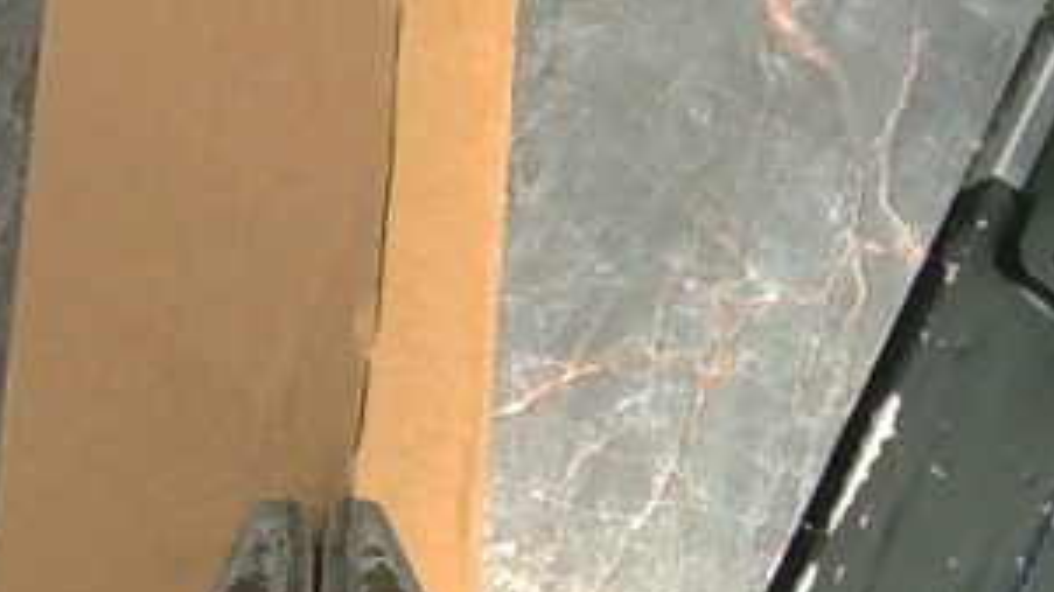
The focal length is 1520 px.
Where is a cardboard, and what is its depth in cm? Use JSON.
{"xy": [267, 148], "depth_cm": 17.7}
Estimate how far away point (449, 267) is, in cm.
21.7
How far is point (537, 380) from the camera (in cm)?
40.5
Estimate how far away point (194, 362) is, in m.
0.178
